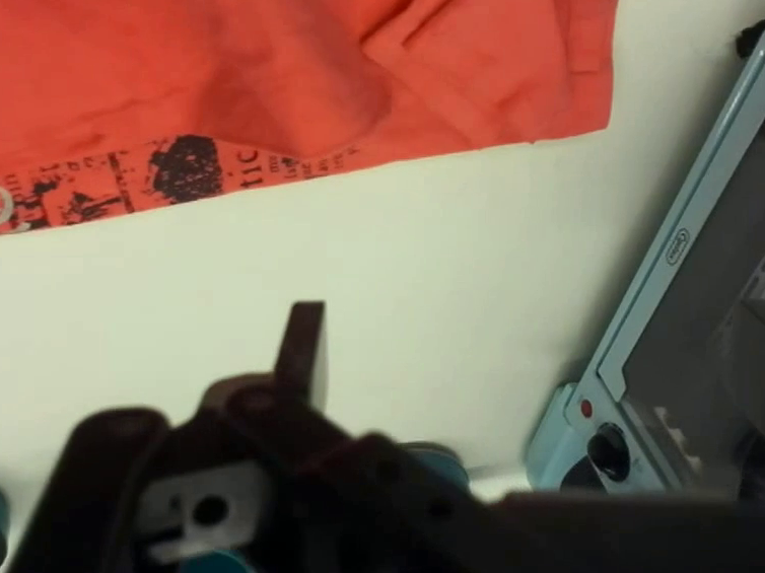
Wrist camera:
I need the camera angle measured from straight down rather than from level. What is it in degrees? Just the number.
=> 45
